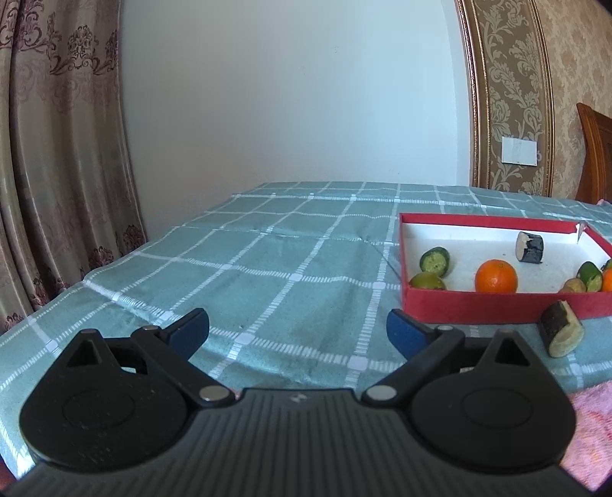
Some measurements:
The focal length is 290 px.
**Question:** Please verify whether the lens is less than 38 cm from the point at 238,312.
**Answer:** yes

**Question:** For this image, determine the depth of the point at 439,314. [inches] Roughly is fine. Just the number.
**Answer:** 8

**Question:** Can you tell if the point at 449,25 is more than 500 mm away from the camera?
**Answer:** yes

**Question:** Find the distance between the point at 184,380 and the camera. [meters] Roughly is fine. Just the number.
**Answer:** 0.06

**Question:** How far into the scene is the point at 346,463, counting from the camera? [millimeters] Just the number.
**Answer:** 39

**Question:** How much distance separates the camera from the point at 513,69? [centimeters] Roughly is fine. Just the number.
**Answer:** 62

